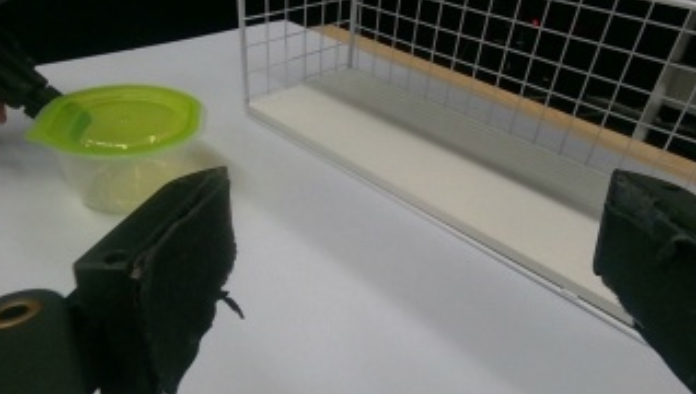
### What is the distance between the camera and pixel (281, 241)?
13.2 inches.

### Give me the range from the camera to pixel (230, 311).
11.2 inches.

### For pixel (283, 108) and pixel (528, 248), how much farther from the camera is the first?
5.7 inches.

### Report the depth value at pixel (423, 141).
17.2 inches.

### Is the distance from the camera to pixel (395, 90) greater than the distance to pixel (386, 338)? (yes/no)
Yes.

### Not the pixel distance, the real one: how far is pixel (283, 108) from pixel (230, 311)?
9.5 inches.

